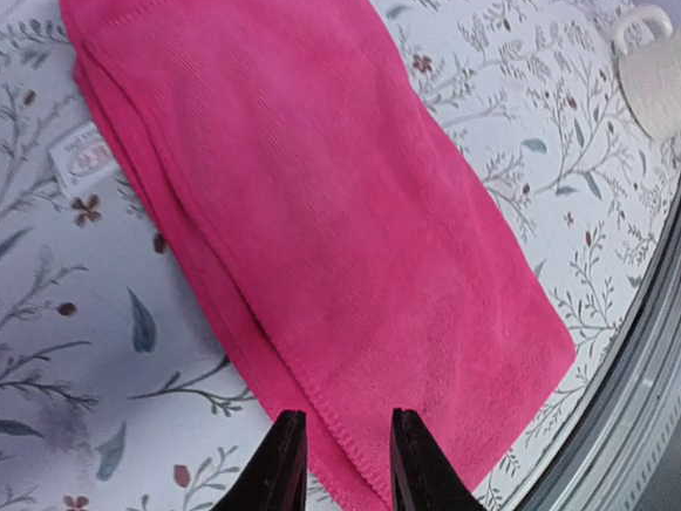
Hit the small white tag near 82,156 from its right side, as seen in the image: would it move toward the picture's middle?

no

Where would the small white tag near 82,156 land, bottom or top, once the image is given a quarter-turn clockwise?

top

